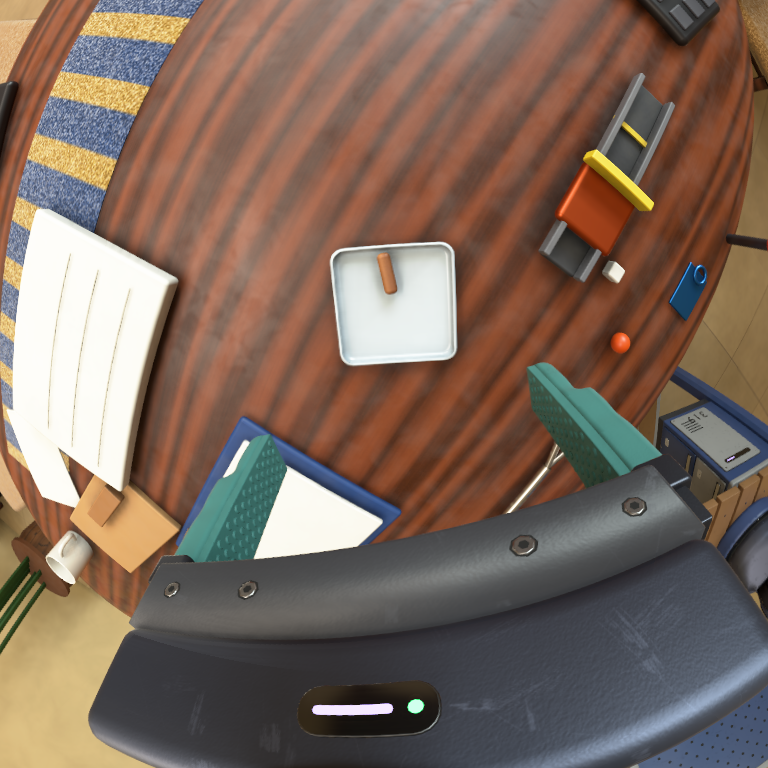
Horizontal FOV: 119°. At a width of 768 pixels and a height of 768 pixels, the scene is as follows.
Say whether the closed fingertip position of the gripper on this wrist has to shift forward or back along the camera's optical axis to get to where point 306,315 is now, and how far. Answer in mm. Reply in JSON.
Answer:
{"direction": "forward", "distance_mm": 255}

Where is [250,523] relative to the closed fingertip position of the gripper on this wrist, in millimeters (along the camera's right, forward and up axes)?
(-53, -34, -33)

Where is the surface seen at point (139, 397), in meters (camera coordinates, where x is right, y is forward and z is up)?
(-0.326, 0.420, -0.018)

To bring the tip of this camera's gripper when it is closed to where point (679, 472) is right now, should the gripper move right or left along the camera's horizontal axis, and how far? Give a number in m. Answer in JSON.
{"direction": "right", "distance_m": 0.060}

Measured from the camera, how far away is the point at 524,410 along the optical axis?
0.448m

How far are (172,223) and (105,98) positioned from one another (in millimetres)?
233

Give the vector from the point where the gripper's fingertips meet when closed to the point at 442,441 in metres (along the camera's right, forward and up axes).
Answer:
(0.068, 0.315, -0.058)

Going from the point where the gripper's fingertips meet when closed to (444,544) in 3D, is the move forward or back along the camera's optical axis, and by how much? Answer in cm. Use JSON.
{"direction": "back", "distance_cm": 9.3}

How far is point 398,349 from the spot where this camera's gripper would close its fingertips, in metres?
0.271

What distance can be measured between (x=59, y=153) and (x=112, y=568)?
853 mm

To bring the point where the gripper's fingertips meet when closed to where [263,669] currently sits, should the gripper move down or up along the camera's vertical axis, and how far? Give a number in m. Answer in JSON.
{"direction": "down", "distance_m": 0.027}

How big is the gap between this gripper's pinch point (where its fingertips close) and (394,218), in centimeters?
28.5

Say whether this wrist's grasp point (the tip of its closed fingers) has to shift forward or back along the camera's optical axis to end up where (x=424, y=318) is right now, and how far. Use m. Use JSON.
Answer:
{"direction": "forward", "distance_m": 0.251}

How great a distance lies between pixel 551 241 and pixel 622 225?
0.092 metres

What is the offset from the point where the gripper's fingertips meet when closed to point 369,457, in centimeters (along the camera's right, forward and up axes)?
(-2.6, 32.7, -8.0)

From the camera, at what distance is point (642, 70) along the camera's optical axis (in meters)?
0.263

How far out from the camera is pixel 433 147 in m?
0.332

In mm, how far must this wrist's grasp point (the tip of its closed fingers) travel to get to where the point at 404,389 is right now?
289

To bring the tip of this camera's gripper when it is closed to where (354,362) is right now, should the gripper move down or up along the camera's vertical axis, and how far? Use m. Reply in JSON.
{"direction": "up", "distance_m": 0.040}

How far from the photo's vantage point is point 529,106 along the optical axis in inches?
12.02
